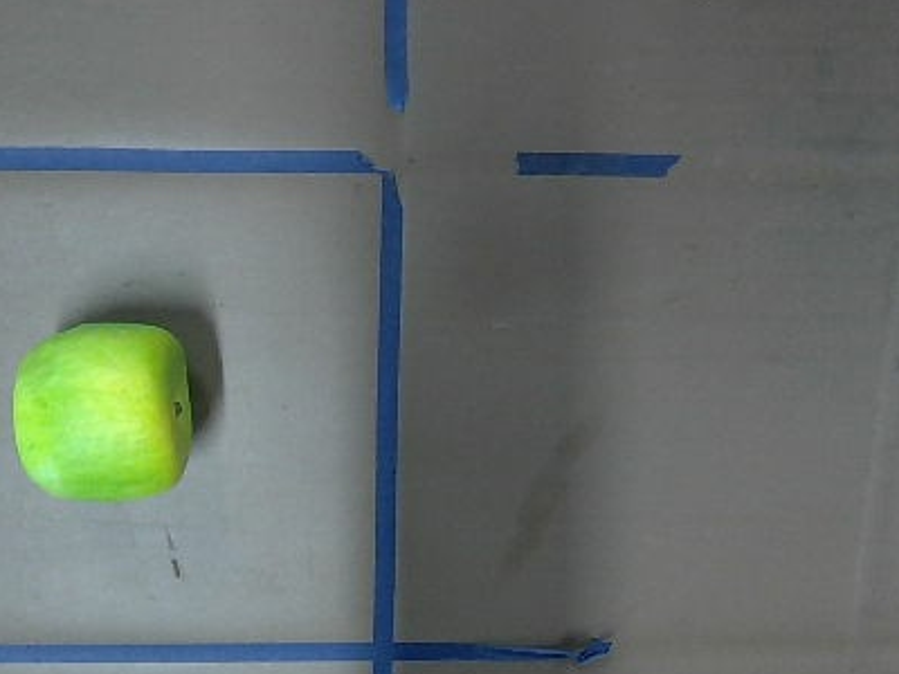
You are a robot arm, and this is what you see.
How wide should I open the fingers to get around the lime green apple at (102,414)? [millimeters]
74 mm.
